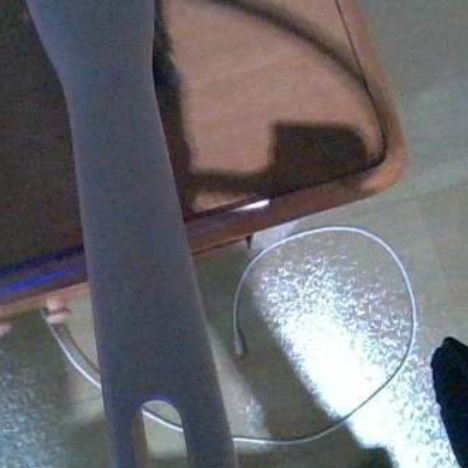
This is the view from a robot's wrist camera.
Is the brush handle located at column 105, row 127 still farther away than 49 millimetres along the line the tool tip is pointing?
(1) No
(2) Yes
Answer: 2
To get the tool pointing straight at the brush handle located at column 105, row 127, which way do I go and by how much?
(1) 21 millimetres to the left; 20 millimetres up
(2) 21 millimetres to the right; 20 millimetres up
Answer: 1
